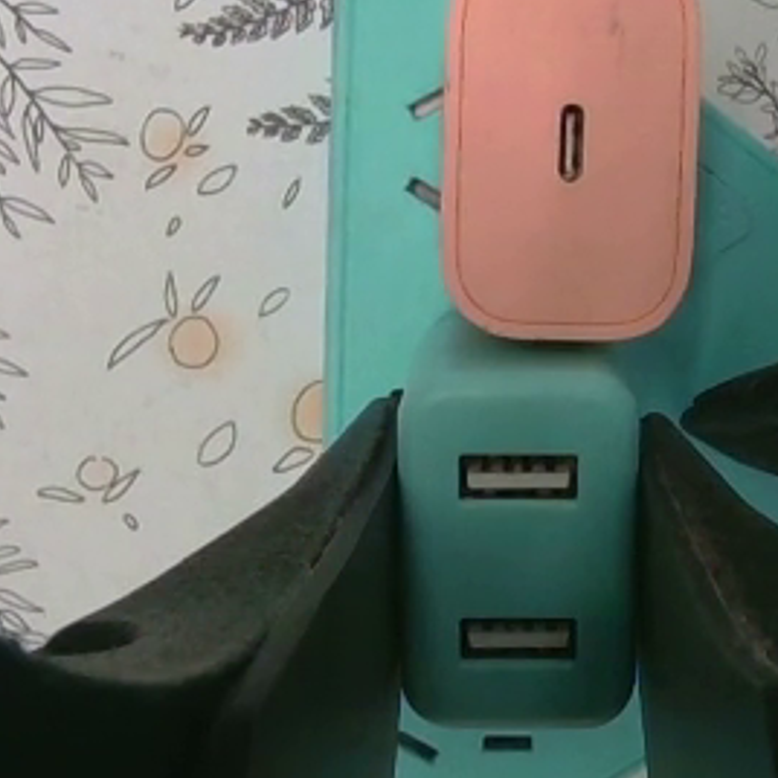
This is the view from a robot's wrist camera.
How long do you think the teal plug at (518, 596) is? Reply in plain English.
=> I make the teal plug at (518, 596) about 3.9 cm.
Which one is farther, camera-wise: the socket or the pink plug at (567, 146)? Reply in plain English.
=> It's the socket.
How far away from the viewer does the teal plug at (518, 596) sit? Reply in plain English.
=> Estimated at 11.7 cm.
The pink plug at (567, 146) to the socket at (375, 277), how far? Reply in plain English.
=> That's roughly 4.8 cm.
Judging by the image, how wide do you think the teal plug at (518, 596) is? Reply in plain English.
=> It's about 2.1 cm across.
